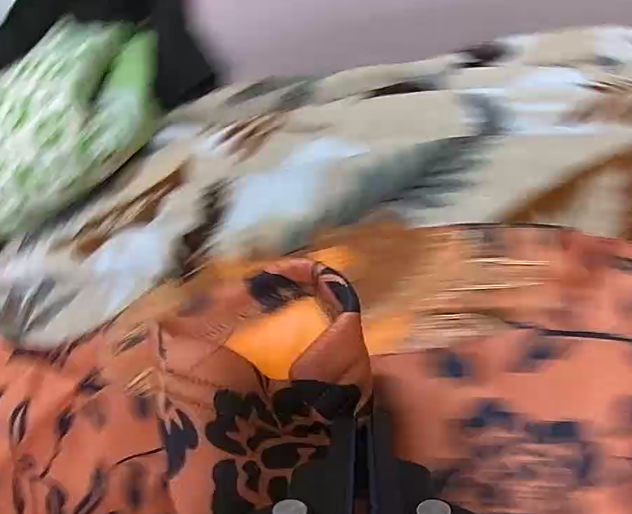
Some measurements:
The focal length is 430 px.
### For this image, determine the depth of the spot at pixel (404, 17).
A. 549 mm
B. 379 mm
B.

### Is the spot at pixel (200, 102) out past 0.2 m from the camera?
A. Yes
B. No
A.

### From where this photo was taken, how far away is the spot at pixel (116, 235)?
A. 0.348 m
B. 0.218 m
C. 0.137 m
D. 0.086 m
A.

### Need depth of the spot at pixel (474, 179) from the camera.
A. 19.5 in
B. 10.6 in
B.

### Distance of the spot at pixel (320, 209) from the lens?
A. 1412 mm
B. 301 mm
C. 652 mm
B.

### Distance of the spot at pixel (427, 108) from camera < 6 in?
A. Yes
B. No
B.

